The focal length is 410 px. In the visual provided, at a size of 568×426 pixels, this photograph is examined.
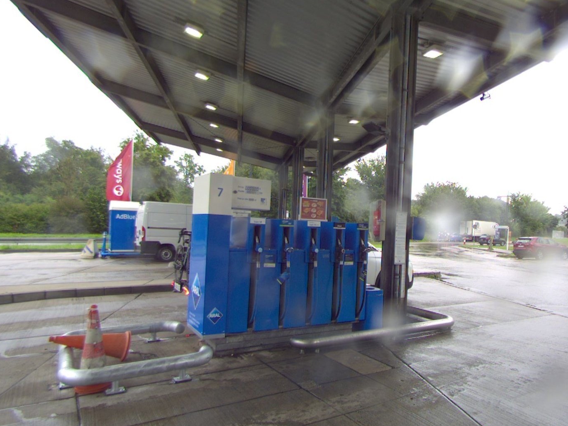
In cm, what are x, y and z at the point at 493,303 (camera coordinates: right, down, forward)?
(421, 174, 775)

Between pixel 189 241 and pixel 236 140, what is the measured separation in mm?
15007

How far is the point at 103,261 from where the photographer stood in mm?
15973

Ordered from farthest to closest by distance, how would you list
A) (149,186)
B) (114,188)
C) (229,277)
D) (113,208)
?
(149,186)
(114,188)
(113,208)
(229,277)

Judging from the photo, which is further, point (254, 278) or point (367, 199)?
point (367, 199)

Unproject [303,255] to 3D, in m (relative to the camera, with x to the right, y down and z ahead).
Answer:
(0.25, 0.53, 5.23)

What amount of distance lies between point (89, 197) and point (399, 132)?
41.2 meters

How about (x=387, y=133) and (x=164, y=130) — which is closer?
(x=387, y=133)

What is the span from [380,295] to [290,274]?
74.8 inches

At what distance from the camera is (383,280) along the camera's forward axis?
6.24 m

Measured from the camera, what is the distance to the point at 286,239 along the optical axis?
512 cm

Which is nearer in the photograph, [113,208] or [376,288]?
[376,288]

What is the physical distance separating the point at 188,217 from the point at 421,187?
253ft

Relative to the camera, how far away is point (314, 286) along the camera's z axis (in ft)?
17.4

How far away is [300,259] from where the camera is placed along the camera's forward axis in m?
5.25

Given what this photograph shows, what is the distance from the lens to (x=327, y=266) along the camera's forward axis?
17.7 feet

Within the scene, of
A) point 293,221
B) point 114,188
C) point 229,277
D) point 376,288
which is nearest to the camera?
point 229,277

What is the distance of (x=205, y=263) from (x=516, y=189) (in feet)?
267

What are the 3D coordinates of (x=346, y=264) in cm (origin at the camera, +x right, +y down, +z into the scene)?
(87, 69, 557)

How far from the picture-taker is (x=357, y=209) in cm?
5949

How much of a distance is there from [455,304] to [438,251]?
2509 inches

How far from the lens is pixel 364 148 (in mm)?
19596

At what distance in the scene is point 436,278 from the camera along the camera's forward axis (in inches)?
457
